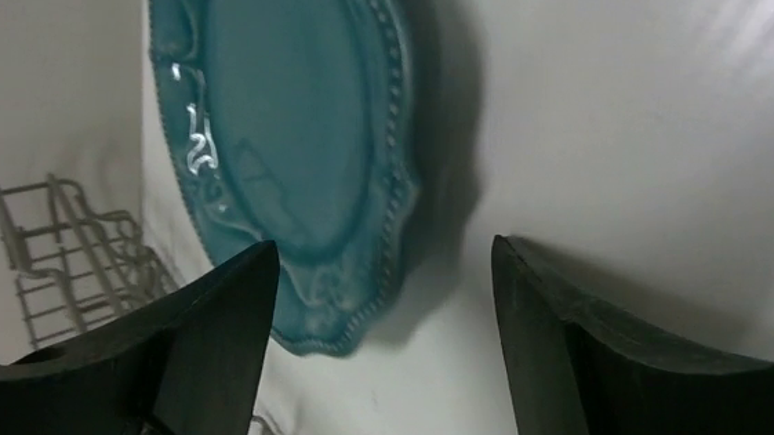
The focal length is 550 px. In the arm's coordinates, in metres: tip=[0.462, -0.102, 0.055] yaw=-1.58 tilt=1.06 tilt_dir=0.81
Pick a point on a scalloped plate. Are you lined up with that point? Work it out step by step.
Scalloped plate: pixel (280, 51)
Spot straight below the gripper: (454, 232)
Offset right in the image ≈ -0.083 m
Offset up in the image ≈ 0.053 m
Image right, in the arm's axes = (cos(yaw), sin(yaw)) = (cos(-1.58), sin(-1.58)) = (-0.009, -1.000)
Image up, in the arm's axes = (-sin(yaw), cos(yaw)) = (1.000, -0.009)
Move = offset right × image right + offset up × image up = -0.083 × (-0.009, -1.000) + 0.053 × (1.000, -0.009) = (0.054, 0.083) m
New position = tip + move = (0.462, -0.102) + (0.054, 0.083) = (0.516, -0.019) m
Distance to move = √(0.054² + 0.083²) = 0.099 m
Lined up (within 0.02 m)? 0.099 ≥ 0.02, so no
